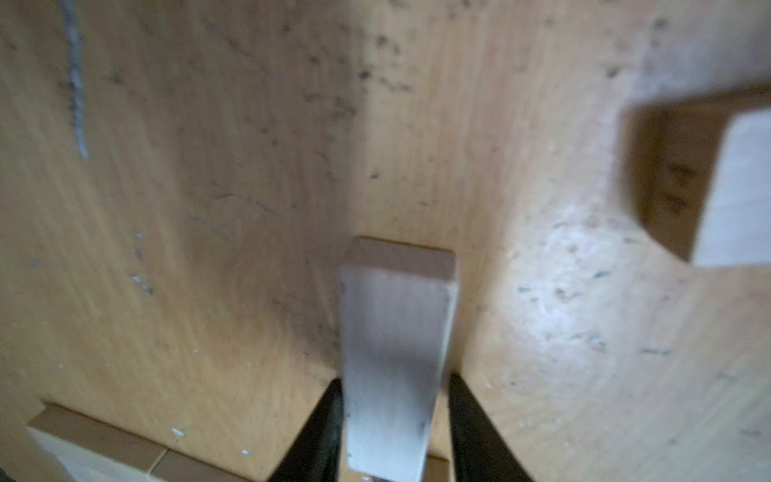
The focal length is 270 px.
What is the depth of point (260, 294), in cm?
9.4
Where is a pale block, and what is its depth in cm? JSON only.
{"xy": [396, 317], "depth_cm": 6.7}
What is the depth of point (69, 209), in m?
0.096
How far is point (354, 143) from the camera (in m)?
0.065
